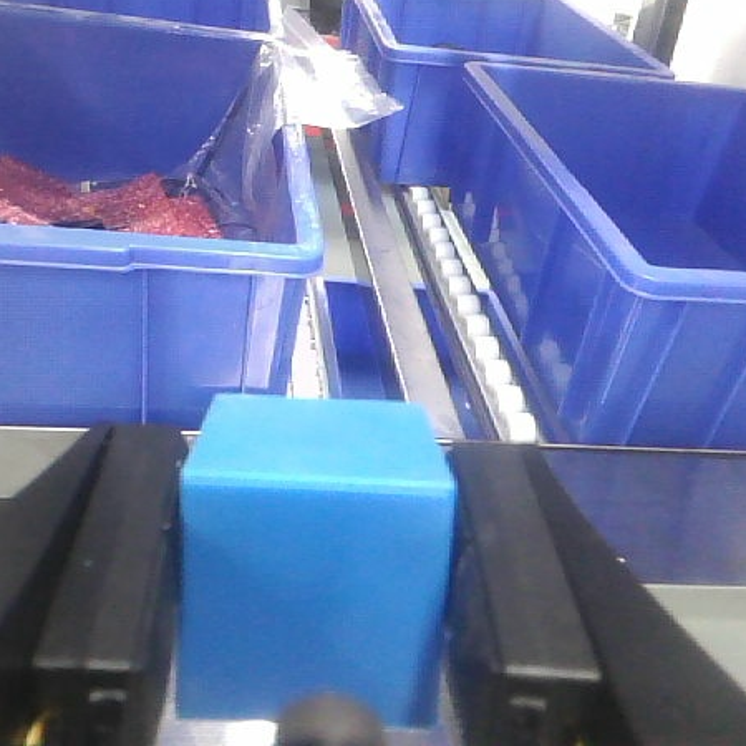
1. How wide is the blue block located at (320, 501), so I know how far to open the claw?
3.3 cm
